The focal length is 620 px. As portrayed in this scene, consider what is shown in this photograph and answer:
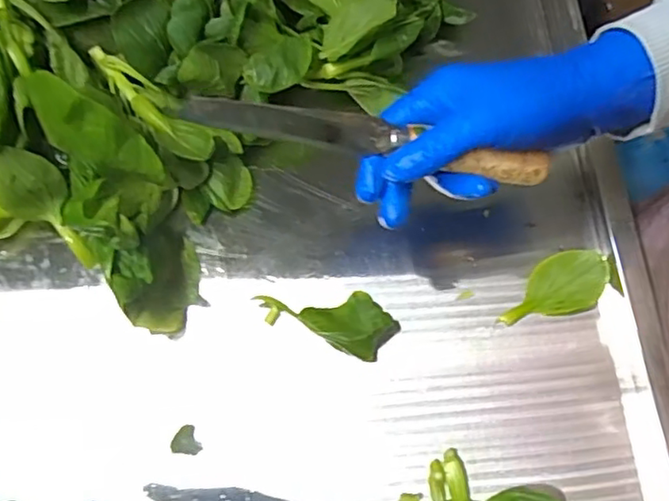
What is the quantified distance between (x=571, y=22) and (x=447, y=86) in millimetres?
208

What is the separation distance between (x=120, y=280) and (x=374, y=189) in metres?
0.163

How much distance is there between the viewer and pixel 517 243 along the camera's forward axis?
1.910ft

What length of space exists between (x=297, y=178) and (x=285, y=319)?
1.804 feet

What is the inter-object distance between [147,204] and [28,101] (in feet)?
0.304

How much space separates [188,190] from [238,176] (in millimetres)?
37

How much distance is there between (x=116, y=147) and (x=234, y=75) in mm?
117

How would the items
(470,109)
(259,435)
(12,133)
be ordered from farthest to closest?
(259,435), (12,133), (470,109)

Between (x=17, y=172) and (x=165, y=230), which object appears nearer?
(x=17, y=172)

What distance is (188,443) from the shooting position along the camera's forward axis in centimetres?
40.1

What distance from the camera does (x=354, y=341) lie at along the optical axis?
0.402 m

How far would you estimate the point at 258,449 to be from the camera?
3.035 feet

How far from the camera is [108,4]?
42.5 cm

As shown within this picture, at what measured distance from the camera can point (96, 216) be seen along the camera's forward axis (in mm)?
366

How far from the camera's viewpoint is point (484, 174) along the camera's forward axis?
0.344m

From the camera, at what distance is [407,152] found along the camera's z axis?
324 mm

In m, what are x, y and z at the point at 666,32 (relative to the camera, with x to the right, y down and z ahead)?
(0.166, -0.109, 0.309)

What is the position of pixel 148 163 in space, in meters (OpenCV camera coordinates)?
(-0.110, -0.051, 0.364)

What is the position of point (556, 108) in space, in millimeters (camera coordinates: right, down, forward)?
(111, -71, 309)

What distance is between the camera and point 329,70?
44.1 cm

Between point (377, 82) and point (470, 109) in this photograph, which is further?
point (377, 82)

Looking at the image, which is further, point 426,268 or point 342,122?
point 426,268

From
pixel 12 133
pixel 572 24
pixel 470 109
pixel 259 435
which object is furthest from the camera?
pixel 259 435
